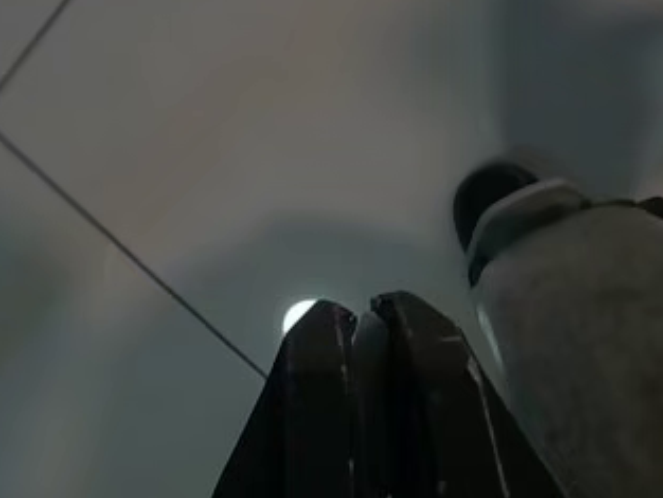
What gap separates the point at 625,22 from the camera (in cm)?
56.4

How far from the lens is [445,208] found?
60.3cm

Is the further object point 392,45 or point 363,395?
point 392,45

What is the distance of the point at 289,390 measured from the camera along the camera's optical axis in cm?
8.6

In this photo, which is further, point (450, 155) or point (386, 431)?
point (450, 155)

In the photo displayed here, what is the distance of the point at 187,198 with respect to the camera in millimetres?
616

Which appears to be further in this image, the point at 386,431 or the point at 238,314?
the point at 238,314

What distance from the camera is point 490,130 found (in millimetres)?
587

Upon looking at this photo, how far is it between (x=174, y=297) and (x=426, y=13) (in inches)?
10.77

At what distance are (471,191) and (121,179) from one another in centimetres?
24.7

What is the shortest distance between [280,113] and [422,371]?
0.522 meters

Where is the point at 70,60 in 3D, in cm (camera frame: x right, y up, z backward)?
(-18.4, 13.4, -59.7)

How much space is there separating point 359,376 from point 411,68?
1.668 feet

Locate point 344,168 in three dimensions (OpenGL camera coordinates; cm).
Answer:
(0.9, 5.7, -60.4)

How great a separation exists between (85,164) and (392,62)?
231mm

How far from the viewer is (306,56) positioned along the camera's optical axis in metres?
0.586

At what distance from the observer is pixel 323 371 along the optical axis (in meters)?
0.088

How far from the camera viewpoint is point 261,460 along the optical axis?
0.080 meters

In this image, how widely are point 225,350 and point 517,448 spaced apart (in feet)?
1.905

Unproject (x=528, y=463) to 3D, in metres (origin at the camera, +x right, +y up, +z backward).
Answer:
(0.018, -0.019, -0.081)

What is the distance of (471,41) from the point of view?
0.574 meters
